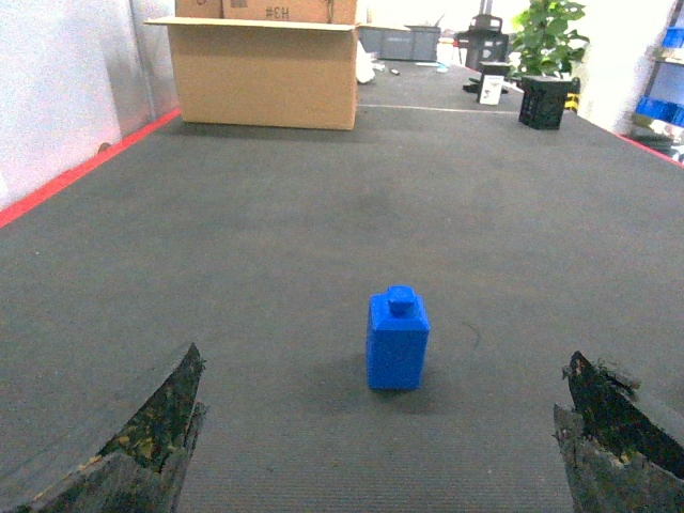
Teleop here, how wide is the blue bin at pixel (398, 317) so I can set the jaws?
Approximately 0.050m
